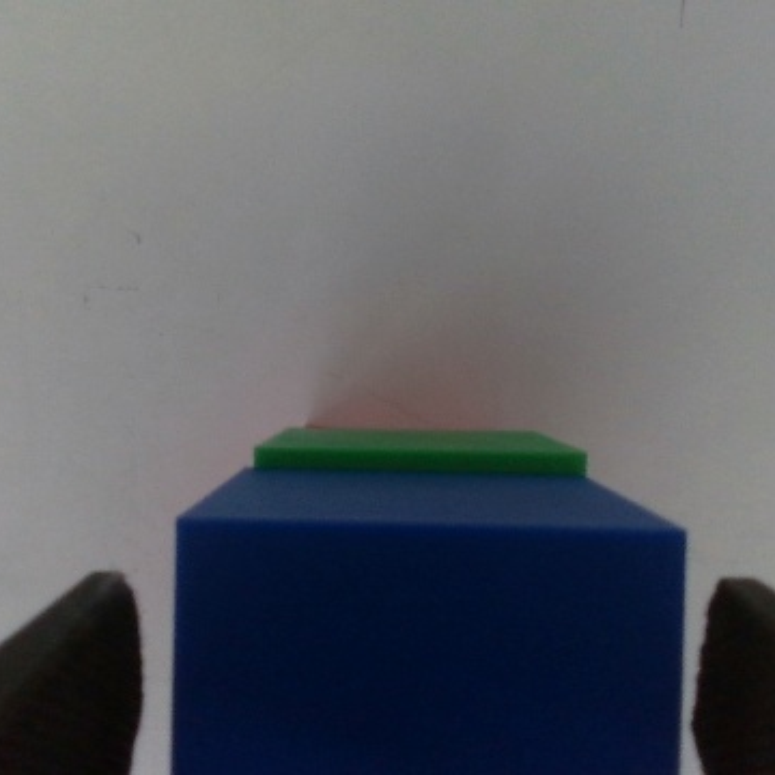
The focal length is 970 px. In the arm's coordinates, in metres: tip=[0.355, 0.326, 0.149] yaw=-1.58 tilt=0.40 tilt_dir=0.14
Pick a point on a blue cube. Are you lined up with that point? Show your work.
Blue cube: at (429, 625)
Going straight down, the gripper lands at: (420, 645)
Error right in the image ≈ 0.002 m
Error up in the image ≈ 0.003 m
Image right, in the arm's axes = (cos(yaw), sin(yaw)) = (cos(-1.58), sin(-1.58)) = (-0.009, -1.000)
Image up, in the arm's axes = (-sin(yaw), cos(yaw)) = (1.000, -0.009)
Move = error right · image right + error up · image up = 0.002 · (-0.009, -1.000) + 0.003 · (1.000, -0.009) = (0.003, -0.002) m
New position = tip + move = (0.355, 0.326) + (0.003, -0.002) = (0.358, 0.324) m
Distance to move = √(0.003² + (-0.002)²) = 0.004 m
Lined up (within 0.02 m)? 0.004 < 0.02, so yes
